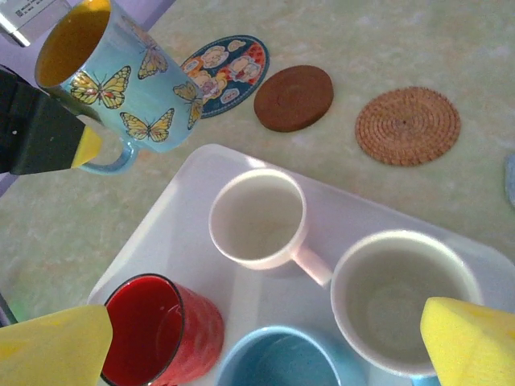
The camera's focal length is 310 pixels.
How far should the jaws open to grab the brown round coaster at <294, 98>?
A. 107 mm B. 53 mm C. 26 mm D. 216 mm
A
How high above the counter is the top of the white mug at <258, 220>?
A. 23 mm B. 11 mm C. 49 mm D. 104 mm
D
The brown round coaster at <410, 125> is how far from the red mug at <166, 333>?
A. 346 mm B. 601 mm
A
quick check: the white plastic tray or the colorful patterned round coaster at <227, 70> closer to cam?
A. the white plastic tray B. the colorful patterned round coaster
A
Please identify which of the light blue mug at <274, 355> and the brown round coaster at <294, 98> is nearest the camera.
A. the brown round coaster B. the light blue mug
B
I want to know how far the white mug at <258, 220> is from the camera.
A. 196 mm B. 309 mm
B
